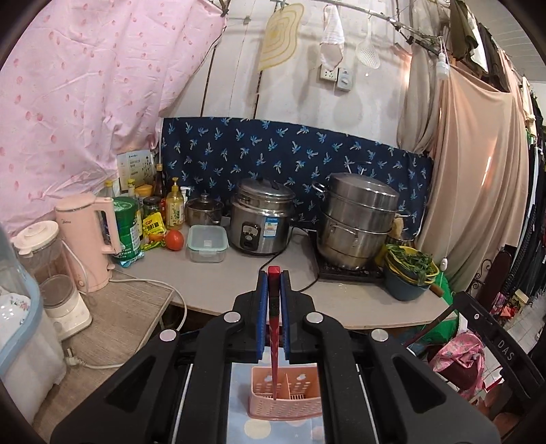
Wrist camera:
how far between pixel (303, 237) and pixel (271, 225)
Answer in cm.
around 33.7 cm
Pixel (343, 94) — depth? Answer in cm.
around 92.8 cm
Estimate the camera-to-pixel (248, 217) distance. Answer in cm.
around 74.9 cm
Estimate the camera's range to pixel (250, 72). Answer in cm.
around 89.4 cm
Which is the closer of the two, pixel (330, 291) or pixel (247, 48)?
pixel (330, 291)
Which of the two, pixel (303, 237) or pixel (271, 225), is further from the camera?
pixel (303, 237)
